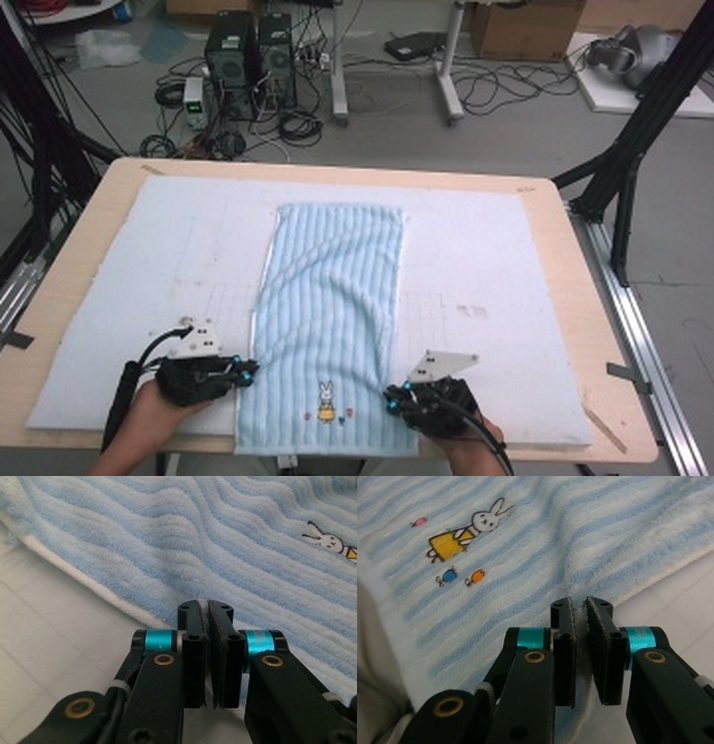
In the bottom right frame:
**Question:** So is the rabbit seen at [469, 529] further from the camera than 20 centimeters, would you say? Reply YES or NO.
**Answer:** NO

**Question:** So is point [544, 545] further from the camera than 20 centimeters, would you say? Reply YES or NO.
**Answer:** NO

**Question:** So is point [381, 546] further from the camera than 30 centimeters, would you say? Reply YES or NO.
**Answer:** NO

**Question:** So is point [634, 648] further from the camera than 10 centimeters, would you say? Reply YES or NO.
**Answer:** NO

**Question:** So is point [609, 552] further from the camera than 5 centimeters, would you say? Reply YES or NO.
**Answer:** YES

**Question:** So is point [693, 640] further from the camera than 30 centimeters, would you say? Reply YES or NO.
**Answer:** NO

